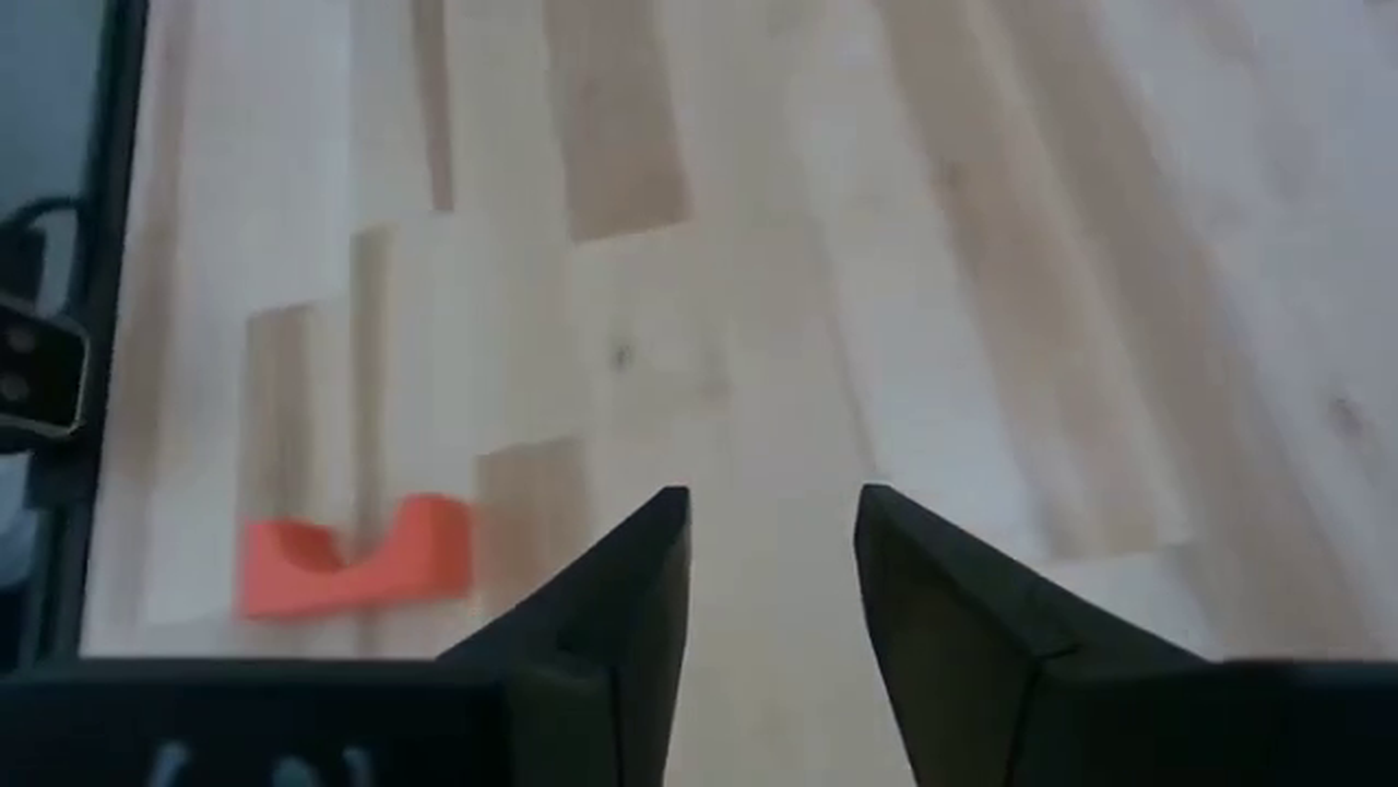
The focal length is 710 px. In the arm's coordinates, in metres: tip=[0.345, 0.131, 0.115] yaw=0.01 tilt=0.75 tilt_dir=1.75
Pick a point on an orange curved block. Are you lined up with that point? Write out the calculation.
Orange curved block: at (298, 582)
Where the gripper would land if it went straight down: (803, 600)
Offset right in the picture ~ -0.143 m
Offset up in the picture ~ 0.002 m
Picture right, in the arm's axes = (cos(yaw), sin(yaw)) = (cos(0.01), sin(0.01)) = (1.000, 0.010)
Picture up, in the arm's axes = (-sin(yaw), cos(yaw)) = (-0.010, 1.000)
Move = offset right * picture right + offset up * picture up = -0.143 * (1.000, 0.010) + 0.002 * (-0.010, 1.000) = (-0.143, 0.001) m
Goal = tip + move = (0.345, 0.131) + (-0.143, 0.001) = (0.202, 0.132) m
Length of the move = sqrt((-0.143)**2 + 0.001**2) = 0.143 m
Lined up (within 0.02 m)? 0.143 >= 0.02, so no
